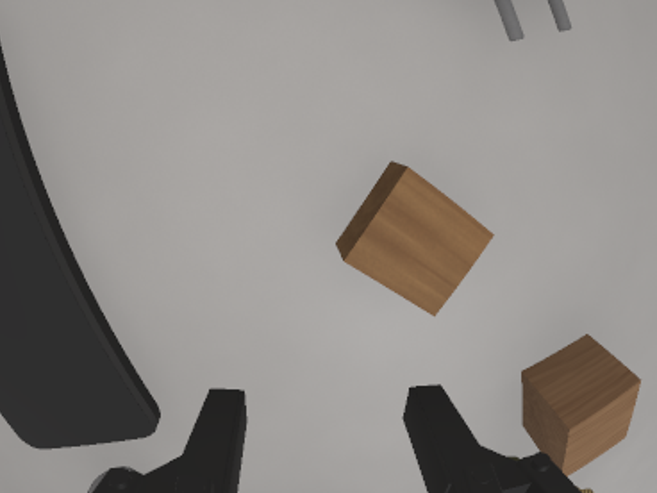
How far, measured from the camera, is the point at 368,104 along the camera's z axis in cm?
9.2

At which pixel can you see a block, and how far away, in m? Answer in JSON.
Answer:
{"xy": [413, 238], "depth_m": 0.089}

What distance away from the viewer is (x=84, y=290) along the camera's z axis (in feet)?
0.302

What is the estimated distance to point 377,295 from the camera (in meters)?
0.108

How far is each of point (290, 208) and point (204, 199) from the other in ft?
0.073

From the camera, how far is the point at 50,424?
0.333 ft

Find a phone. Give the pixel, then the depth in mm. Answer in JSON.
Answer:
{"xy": [0, 250], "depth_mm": 81}

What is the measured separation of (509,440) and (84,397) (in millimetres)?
170

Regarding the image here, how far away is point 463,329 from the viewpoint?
11.6cm

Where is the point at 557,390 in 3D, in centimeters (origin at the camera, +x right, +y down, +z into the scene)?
(8.2, 5.0, 11.1)

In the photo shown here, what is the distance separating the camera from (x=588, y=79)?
96mm

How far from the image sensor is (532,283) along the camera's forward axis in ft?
0.377

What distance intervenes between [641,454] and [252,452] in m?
0.276

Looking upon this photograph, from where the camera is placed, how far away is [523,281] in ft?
0.375

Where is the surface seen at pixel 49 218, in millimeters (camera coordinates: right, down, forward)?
(-75, -8, 83)

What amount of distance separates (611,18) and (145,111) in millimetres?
152
